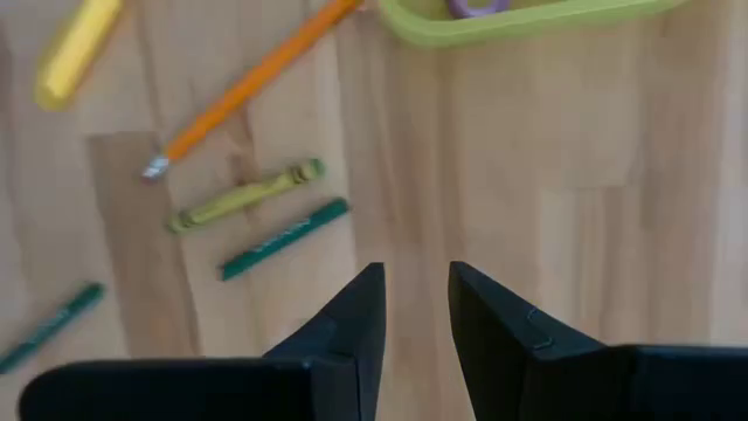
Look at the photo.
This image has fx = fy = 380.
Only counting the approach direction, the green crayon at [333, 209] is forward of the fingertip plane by 7.3 cm.
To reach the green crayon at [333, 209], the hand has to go left.
